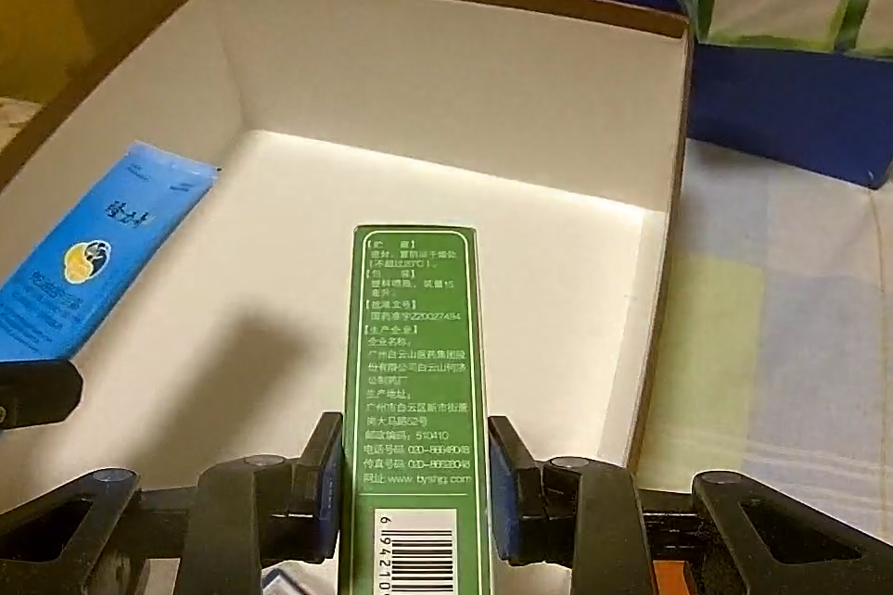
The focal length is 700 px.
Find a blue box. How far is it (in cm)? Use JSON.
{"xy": [806, 118], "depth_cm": 34.7}
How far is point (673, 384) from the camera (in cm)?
29.3
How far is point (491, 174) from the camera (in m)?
0.370
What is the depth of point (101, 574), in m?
0.066
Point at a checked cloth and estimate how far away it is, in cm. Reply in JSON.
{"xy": [880, 348], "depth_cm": 28.9}
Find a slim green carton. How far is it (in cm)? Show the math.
Position in the image: (417, 383)
Edge pixels: (343, 424), (486, 424)
Span in pixels = 486 - 343 = 143 px
Real span: about 2.5 cm
Distance = focal length * real span / span in pixels = 700 * 2.5 / 143 = 12.2 cm
